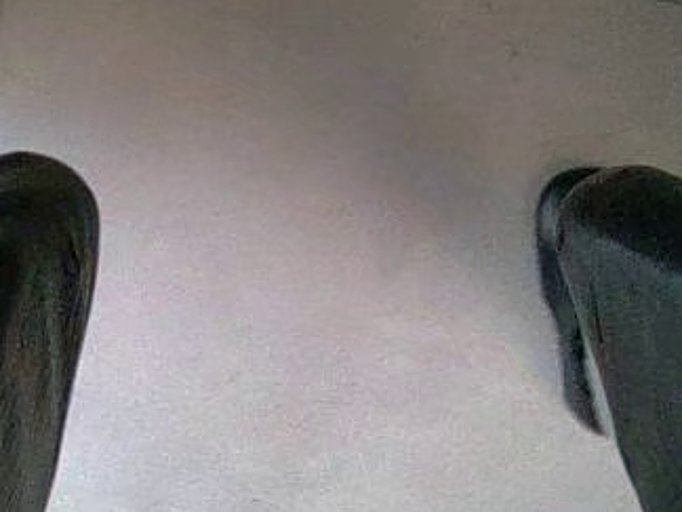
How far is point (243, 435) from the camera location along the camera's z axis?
0.68 meters

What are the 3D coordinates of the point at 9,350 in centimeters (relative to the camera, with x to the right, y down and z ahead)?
(-2.6, 0.7, 6.6)

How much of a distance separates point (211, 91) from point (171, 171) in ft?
0.22

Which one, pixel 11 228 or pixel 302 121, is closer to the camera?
pixel 11 228

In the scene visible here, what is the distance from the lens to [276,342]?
65.6 centimetres

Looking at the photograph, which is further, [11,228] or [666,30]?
[666,30]

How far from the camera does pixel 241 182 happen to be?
0.63 m

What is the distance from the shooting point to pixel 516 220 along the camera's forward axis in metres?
0.62

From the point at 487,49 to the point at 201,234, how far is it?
0.25 meters

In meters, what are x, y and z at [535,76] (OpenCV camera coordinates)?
(0.135, -0.125, 0.599)

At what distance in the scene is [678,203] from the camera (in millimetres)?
88

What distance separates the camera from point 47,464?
8.5 centimetres

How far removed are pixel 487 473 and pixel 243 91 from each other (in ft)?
1.10

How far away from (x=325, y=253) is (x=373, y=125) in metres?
0.10

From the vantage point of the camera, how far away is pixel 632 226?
0.09m

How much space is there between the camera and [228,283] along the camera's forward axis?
2.124 ft

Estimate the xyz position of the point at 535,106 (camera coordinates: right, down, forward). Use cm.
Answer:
(13.5, -10.5, 60.3)

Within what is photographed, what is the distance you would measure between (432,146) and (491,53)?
0.08m

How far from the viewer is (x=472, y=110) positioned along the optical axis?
0.61m

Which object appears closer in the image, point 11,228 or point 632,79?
point 11,228

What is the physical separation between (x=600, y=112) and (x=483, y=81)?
0.08m
